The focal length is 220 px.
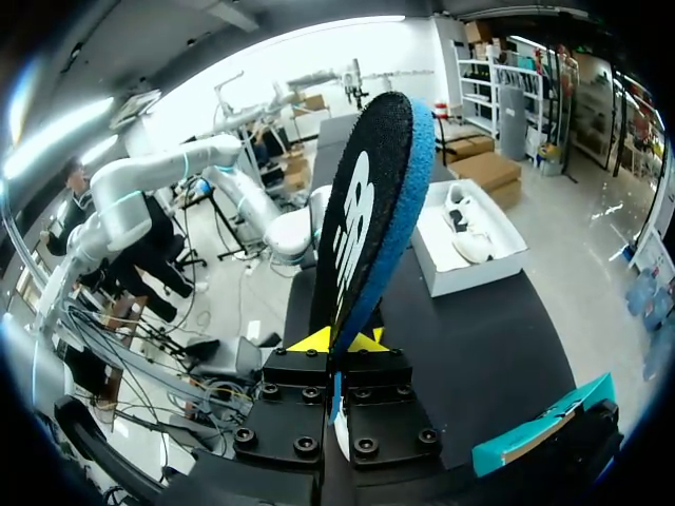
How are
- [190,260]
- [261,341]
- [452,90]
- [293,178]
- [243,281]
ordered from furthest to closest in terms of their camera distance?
[452,90], [293,178], [190,260], [243,281], [261,341]

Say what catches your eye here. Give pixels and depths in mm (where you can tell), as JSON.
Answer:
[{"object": "white box", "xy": [480, 272], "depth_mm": 468}, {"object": "black insole", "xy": [359, 222]}]

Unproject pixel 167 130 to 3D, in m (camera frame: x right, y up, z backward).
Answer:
(-3.936, 2.708, -3.419)

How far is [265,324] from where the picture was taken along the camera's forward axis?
4.850 feet

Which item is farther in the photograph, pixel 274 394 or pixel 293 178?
pixel 293 178

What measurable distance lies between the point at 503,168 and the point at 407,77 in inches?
124.07

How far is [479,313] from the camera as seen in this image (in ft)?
1.489

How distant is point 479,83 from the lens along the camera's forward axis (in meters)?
2.967

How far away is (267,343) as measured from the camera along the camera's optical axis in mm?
1326

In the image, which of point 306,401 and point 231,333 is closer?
point 306,401

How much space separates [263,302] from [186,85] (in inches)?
189.44

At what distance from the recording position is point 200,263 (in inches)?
87.48

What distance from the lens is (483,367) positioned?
0.361 m

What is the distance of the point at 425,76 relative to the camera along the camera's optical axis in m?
3.261

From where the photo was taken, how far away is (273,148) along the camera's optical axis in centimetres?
403.1

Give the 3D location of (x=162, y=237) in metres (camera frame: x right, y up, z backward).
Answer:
(-1.863, 0.114, -1.821)

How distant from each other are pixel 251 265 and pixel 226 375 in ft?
3.816

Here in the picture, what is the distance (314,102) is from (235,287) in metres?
3.529
